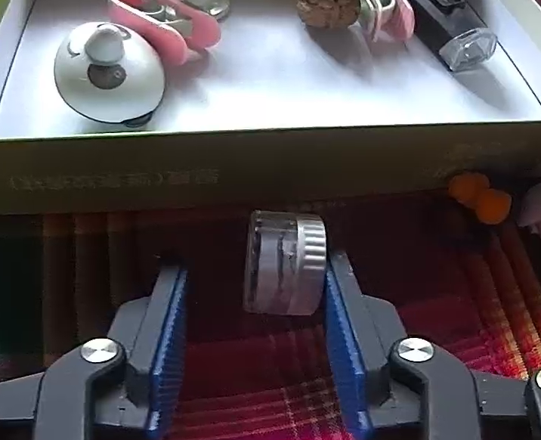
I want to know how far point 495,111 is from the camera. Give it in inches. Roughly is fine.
Close to 7 inches.
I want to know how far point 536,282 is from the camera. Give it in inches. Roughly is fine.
Close to 6 inches.
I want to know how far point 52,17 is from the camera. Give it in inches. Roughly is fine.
Close to 7 inches.
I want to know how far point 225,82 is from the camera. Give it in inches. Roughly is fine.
Close to 7 inches.
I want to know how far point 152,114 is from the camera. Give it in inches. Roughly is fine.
Close to 6 inches.
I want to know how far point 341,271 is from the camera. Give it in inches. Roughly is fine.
Close to 4 inches.
